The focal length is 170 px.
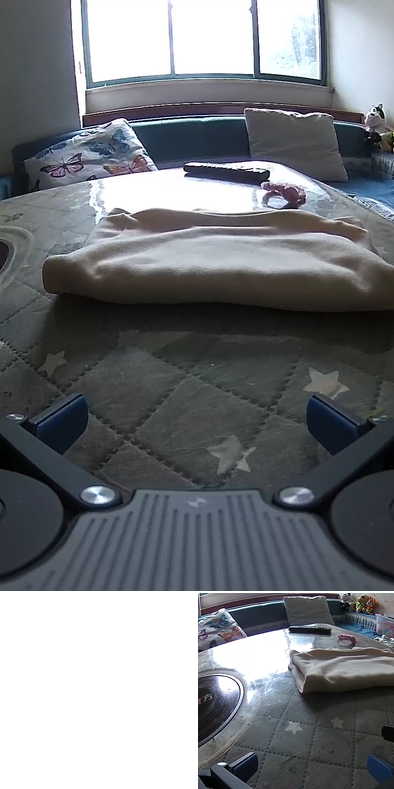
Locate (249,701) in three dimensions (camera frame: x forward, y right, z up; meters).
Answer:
(0.270, -0.076, -0.016)

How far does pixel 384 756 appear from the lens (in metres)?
0.169

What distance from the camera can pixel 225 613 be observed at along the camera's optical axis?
4.834ft

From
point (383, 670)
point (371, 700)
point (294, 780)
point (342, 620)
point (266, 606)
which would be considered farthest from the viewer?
point (342, 620)

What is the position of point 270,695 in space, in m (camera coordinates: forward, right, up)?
(0.281, -0.043, -0.007)

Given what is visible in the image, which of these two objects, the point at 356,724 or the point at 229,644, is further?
the point at 229,644

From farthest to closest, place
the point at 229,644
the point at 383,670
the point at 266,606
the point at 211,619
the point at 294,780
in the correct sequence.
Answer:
the point at 266,606, the point at 211,619, the point at 229,644, the point at 383,670, the point at 294,780

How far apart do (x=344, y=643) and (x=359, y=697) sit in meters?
0.294

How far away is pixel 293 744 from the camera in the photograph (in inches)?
7.68

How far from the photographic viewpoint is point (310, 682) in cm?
25.1

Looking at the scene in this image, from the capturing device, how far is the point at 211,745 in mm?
197

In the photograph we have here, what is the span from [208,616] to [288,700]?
1646 millimetres

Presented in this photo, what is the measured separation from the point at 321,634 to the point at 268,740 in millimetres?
485

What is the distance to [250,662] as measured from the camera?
1.323 ft

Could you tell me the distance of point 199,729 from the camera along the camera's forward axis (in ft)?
0.742

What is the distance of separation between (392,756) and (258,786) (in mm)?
157

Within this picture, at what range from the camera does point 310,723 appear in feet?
0.732

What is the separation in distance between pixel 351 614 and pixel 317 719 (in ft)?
7.464

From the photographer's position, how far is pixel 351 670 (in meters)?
0.296

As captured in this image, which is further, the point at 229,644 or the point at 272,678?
the point at 229,644

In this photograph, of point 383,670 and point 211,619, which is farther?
point 211,619

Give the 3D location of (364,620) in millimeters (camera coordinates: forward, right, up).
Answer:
(1922, 844, 930)

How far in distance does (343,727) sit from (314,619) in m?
1.946
